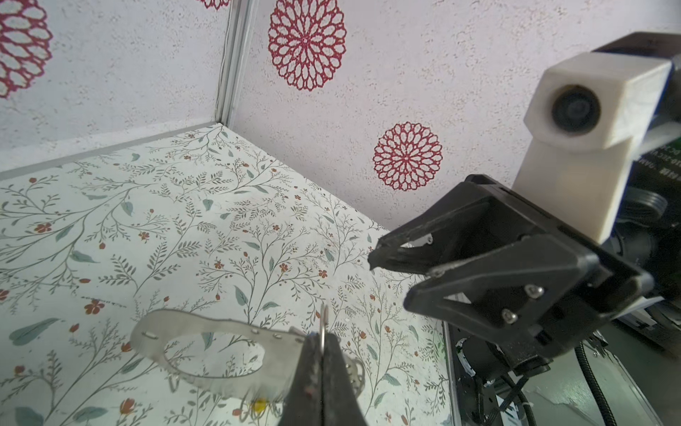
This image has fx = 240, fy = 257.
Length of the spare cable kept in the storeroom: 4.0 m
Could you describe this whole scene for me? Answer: A table covered in a leafy, floral print stands in front of pale panels. A black gripper with a white camera-like housing comes in from the right, and the dark tips of another gripper show at the bottom. A flat beige piece with an opening in it lies on the table.
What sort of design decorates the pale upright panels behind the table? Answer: They have red, lacy, flower-like circles on them.
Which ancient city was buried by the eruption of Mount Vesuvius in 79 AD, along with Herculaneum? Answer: Pompeii
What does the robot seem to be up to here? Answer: Handling an item on a table
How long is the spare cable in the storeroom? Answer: The spare cable is 4.0 m long.
How long would a straight line from the point at column 260, row 405 to the spot at column 239, row 45 be, in centimeters? Digits only. Answer: 73.0
